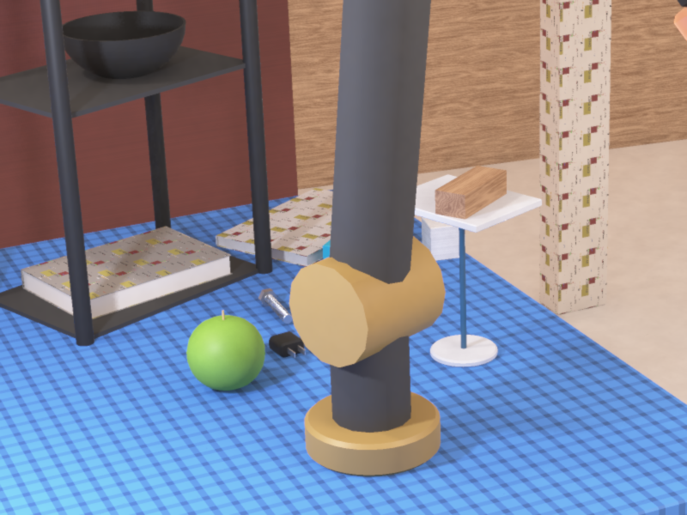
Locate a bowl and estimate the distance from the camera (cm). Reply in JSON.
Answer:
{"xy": [124, 52], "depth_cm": 195.6}

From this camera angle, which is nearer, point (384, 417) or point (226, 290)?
point (384, 417)

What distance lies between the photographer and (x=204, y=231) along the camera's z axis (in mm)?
2300

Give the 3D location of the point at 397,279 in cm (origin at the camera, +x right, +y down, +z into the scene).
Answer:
(5.0, 2.0, 160.5)

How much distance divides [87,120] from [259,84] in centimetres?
59.0

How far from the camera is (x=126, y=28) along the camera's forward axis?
2087 mm

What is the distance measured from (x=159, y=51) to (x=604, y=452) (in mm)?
702

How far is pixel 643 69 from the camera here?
216.00 inches

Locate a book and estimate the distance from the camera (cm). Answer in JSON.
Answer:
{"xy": [130, 271], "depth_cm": 208.7}

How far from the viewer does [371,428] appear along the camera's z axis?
165.3 centimetres

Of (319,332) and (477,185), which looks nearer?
(319,332)

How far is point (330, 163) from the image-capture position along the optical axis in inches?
208.70

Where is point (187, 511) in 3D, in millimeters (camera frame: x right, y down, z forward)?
(-145, 237, 1596)

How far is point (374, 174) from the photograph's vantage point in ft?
5.08

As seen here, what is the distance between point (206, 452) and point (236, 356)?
0.13 m

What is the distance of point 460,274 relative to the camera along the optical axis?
73.29 inches

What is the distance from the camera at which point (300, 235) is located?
222.7 cm

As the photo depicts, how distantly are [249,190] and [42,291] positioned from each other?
0.69 m

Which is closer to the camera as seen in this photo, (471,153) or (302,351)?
(302,351)
